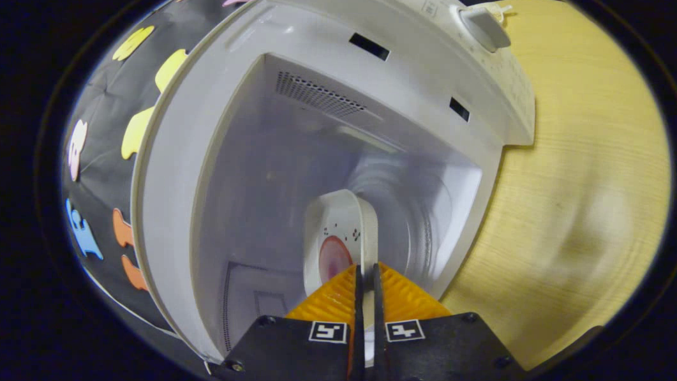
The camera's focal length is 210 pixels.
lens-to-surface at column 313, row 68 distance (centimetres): 7.8
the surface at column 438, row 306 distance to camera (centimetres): 7.6
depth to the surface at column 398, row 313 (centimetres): 7.7
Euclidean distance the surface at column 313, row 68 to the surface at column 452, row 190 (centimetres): 15.3
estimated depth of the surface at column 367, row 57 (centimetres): 8.5
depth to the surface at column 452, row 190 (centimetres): 16.0
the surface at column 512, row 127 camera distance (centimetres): 11.1
